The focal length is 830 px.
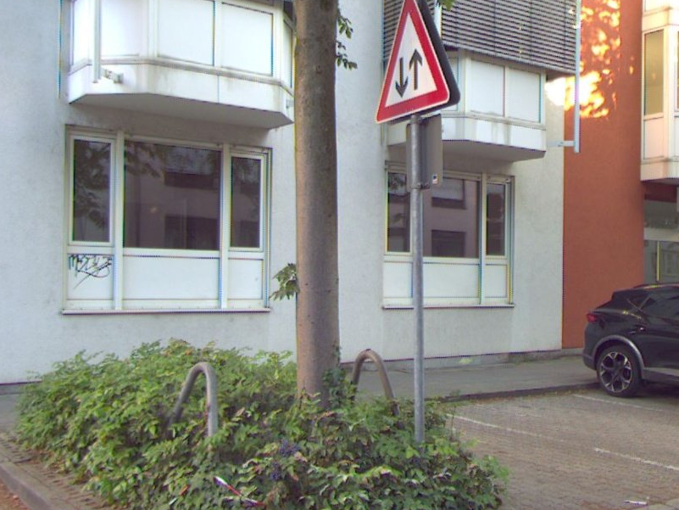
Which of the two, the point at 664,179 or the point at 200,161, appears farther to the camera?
the point at 664,179

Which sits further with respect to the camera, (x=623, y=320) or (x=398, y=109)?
(x=623, y=320)

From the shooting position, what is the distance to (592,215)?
1573cm

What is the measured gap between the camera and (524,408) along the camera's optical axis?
957cm

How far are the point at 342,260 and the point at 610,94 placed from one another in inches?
283

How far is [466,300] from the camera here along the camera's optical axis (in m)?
13.5

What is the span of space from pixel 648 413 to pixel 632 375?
5.97ft

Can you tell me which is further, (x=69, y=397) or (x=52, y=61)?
(x=52, y=61)

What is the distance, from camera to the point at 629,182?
16329mm

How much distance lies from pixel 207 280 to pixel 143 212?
314 inches

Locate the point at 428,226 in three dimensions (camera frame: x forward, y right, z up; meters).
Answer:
(17.13, 1.84, 0.57)

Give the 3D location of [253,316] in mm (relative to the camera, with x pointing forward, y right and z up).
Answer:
(11364, -1149, -809)

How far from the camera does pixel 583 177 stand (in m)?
15.6

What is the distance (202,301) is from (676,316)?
612 cm

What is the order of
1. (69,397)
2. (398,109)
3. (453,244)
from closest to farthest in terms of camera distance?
(398,109)
(69,397)
(453,244)

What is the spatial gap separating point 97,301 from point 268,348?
14.3 feet

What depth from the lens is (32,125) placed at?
977cm

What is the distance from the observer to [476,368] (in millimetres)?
12305

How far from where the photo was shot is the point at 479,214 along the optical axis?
13.7m

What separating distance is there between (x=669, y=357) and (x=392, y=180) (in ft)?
27.3

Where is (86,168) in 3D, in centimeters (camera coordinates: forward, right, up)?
(1407, -417, 137)

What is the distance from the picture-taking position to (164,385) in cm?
585

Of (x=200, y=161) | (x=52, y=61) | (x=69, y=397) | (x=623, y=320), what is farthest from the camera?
(x=200, y=161)
